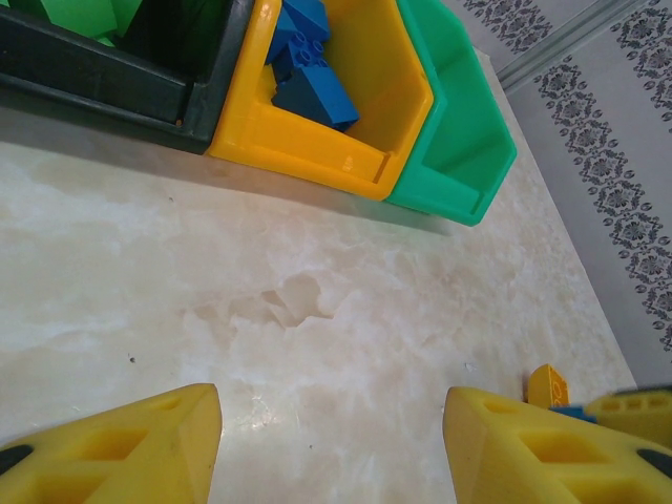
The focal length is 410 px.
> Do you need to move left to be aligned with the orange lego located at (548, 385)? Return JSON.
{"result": false}
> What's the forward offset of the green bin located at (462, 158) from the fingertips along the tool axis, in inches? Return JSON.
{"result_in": 11.0}
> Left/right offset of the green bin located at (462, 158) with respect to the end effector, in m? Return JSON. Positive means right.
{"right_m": 0.109}
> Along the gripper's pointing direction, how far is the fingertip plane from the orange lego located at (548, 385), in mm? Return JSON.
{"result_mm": 182}
